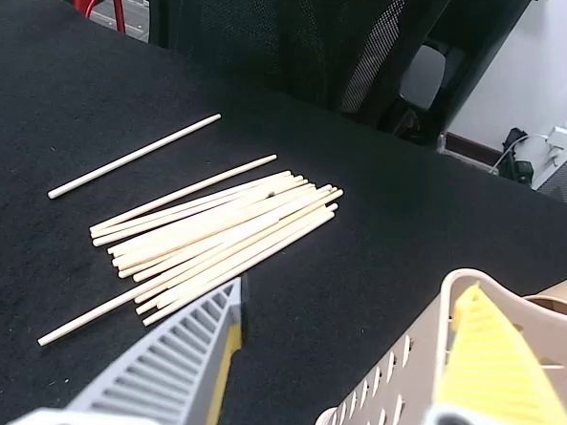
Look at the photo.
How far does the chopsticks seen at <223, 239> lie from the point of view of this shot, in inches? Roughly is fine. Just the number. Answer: 15
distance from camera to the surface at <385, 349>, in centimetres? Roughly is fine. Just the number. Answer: 34
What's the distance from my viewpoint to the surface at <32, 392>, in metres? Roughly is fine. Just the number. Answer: 0.26
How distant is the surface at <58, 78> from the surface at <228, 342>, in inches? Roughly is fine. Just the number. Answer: 19
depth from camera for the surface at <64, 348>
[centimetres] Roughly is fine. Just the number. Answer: 29
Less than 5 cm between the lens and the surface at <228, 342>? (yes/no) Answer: No
